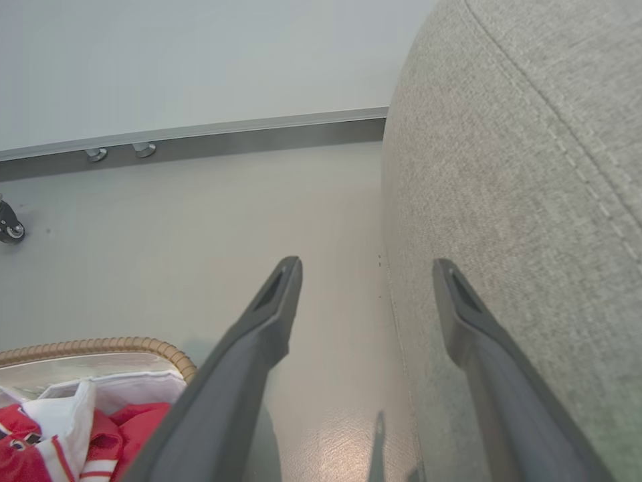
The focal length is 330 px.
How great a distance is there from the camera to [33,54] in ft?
1.551

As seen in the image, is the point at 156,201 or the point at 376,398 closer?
the point at 376,398

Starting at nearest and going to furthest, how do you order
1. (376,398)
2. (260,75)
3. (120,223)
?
1. (376,398)
2. (260,75)
3. (120,223)

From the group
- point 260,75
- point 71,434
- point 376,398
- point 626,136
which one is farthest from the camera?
point 260,75

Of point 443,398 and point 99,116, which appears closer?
point 443,398

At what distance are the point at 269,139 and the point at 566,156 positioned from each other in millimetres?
603

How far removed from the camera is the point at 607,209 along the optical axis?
0.257ft

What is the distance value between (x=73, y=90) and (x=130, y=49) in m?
0.127

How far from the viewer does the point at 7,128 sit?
569 millimetres

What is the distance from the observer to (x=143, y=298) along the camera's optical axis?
479 millimetres

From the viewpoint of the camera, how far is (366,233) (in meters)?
0.481

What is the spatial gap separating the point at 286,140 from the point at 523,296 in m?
0.593

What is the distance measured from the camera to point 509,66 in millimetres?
121

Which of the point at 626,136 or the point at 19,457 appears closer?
the point at 626,136

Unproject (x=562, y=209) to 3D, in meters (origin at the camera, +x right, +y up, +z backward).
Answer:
(0.070, 0.009, -0.088)

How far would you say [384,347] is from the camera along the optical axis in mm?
382

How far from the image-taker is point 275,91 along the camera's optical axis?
0.519 m

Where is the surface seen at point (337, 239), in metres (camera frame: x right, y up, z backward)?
(0.025, 0.001, -0.482)

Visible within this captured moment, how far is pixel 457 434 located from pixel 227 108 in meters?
0.550

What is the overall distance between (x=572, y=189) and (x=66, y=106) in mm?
683

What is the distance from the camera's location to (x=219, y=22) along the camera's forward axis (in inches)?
17.34

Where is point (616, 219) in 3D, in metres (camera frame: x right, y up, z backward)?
(0.076, 0.006, -0.076)

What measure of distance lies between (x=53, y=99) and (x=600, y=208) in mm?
696
